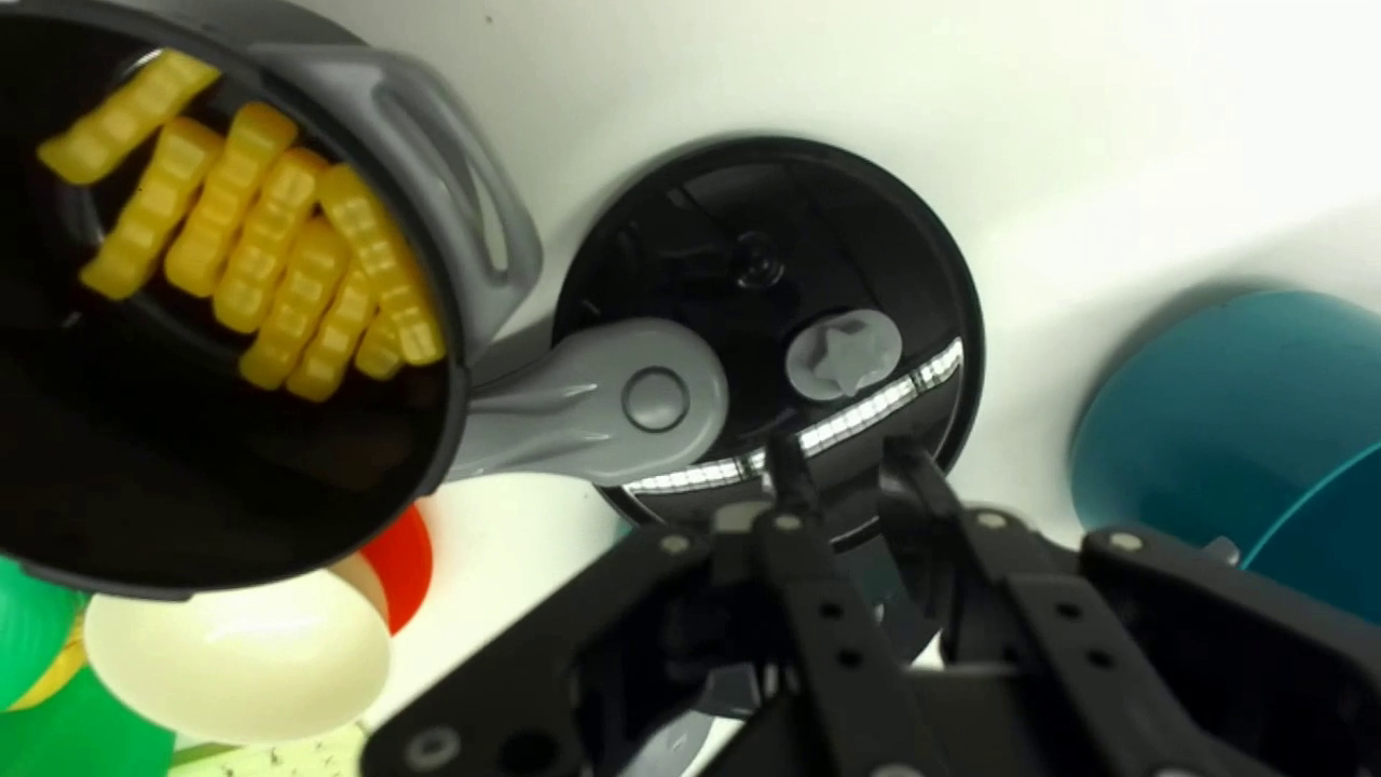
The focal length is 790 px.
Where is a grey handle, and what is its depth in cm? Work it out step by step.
Position in the image: (599, 410)
Opposite edges: (563, 340), (599, 484)
Apparent size = √((599 - 563)² + (484 - 340)²) = 148 px
Physical size ≈ 4.0 cm
Distance from the camera = focal length × physical size / apparent size = 790 × 4.0 / 148 = 21.4 cm
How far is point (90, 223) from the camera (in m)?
0.198
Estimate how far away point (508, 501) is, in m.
0.265
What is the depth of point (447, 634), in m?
0.289
